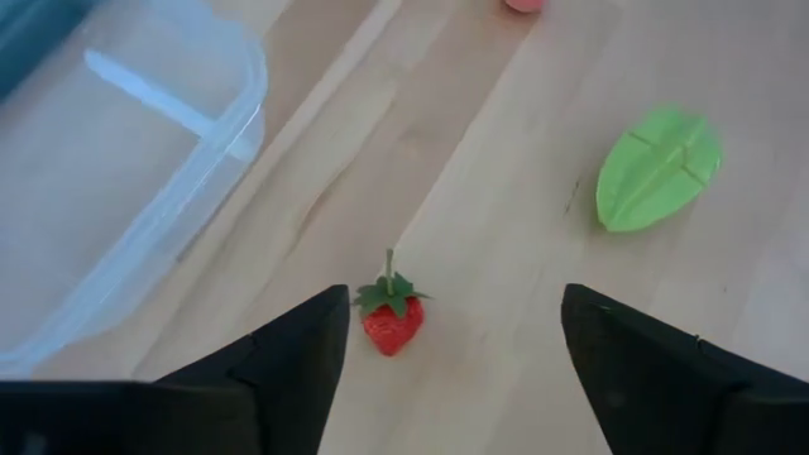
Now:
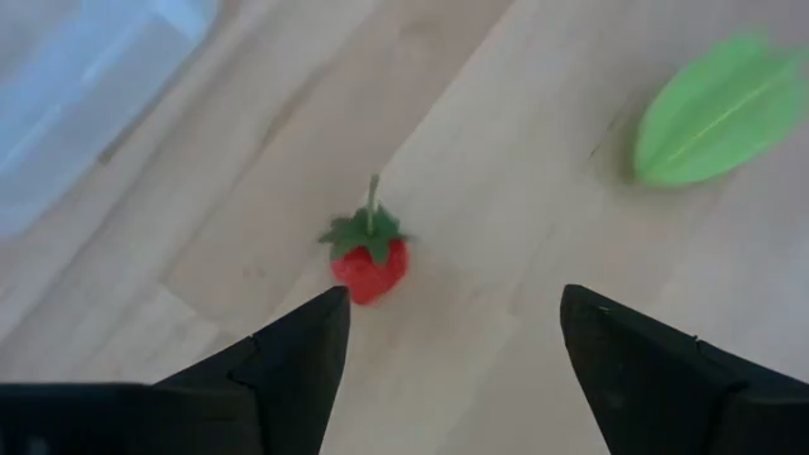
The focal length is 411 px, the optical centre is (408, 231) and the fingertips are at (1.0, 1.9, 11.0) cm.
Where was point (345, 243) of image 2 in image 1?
[371, 304]
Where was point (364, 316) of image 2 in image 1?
[390, 365]
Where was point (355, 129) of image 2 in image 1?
[372, 215]
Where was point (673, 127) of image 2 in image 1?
[622, 182]
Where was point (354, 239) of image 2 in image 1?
[378, 300]
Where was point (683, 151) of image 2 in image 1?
[633, 200]
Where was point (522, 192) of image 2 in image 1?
[511, 249]
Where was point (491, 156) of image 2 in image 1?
[483, 222]
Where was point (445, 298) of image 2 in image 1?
[458, 344]
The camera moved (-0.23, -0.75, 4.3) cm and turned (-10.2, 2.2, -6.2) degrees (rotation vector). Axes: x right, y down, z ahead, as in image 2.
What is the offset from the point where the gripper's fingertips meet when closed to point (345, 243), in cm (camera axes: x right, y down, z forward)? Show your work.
In image 1: (371, 304)
Lens distortion: small
With the camera's turn undone = (371, 304) rotated by (10.2, -2.2, 6.2) degrees = (352, 225)
Parallax in y = 225 - 243 = -18 px
Pixels from centre = 225 - 231 = -6 px
Depth = (focal length * move down - pixels from centre * move ahead) / parallax = (411 * (-0.75) - (-6) * 4.3) / (-18) = (-308.25 - (-25.8)) / (-18) = -282.45 / (-18) = 15.7 cm
Right of the camera = (x - centre x) * depth / focal length = (345 - 408) * 15.7 / 411 = -2.4 cm
Down from the camera = (y - centre y) * depth / focal length = (243 - 231) * 15.7 / 411 = 0.5 cm
From the fingertips = (right, down, depth) - fingertips = (-2.4, 0.5, 15.7) - (1.0, 1.9, 11.0) = (-3.4, -1.4, 4.7) cm
Between the fingers? no
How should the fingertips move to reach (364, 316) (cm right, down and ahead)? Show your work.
In image 1: (390, 365)
Lens distortion: small
With the camera's turn undone = (390, 365) rotated by (10.2, -2.2, 6.2) degrees = (365, 285)
Parallax in y = 285 - 316 = -31 px
Pixels from centre = 285 - 231 = 54 px
Depth = (focal length * move down - pixels from centre * move ahead) / parallax = (411 * (-0.75) - 54 * 4.3) / (-31) = (-308.25 - 232.2) / (-31) = -540.45 / (-31) = 17.4 cm
Right of the camera = (x - centre x) * depth / focal length = (364 - 408) * 17.4 / 411 = -1.9 cm
Down from the camera = (y - centre y) * depth / focal length = (316 - 231) * 17.4 / 411 = 3.6 cm
From the fingertips = (right, down, depth) - fingertips = (-1.9, 3.6, 17.4) - (1.0, 1.9, 11.0) = (-2.9, 1.7, 6.4) cm
Between the fingers? no
